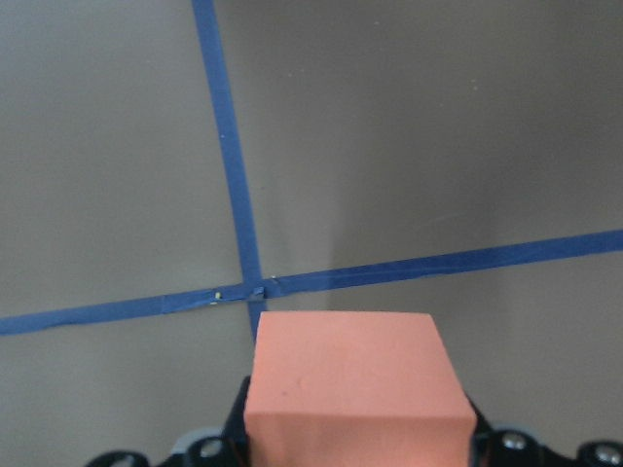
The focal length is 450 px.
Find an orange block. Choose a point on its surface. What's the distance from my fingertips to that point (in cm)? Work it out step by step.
Where the fingertips would meet: at (347, 398), depth ≈ 16.0 cm
Orange block: at (353, 388), depth ≈ 12.1 cm
Forward = object depth - fingertip depth = 12.1 - 16.0 = -3.9 cm
Right of the fingertips ≈ -0.1 cm
Down from the fingertips ≈ -1.7 cm
Total distance = √(forward² + right² + down²) = √((-3.9)² + (-0.1)² + (-1.7)²) = 4.3 cm
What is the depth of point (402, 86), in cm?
20.7
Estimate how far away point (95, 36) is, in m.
0.219
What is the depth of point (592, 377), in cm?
21.3
